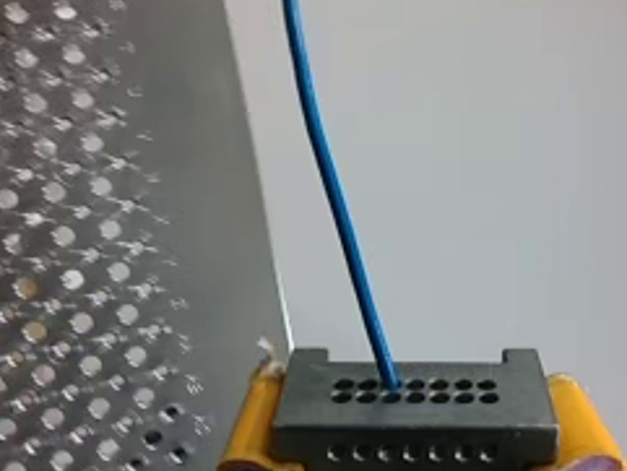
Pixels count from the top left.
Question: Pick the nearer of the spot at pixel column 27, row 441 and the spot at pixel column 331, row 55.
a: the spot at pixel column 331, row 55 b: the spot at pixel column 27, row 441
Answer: b: the spot at pixel column 27, row 441

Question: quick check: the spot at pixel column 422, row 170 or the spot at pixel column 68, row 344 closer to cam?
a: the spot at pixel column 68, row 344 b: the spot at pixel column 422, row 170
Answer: a: the spot at pixel column 68, row 344

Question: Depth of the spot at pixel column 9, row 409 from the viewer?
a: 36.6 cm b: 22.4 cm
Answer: a: 36.6 cm

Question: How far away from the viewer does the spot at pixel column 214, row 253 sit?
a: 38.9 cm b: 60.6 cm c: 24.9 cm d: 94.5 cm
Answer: a: 38.9 cm

